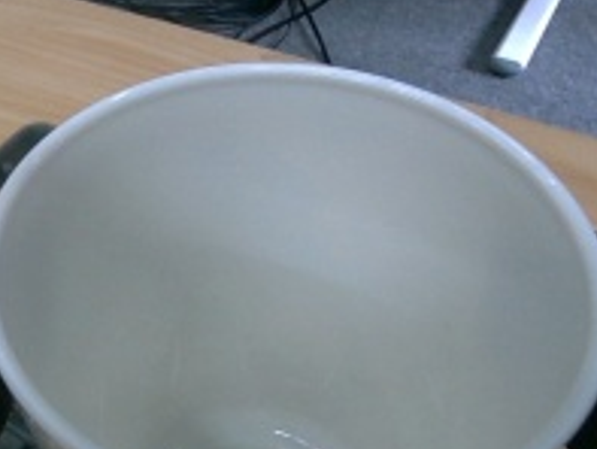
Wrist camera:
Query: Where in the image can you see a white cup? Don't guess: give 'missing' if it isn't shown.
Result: 295,317
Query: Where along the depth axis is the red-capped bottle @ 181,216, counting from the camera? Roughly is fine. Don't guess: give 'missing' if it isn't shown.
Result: missing
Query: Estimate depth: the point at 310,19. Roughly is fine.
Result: roughly 157 cm
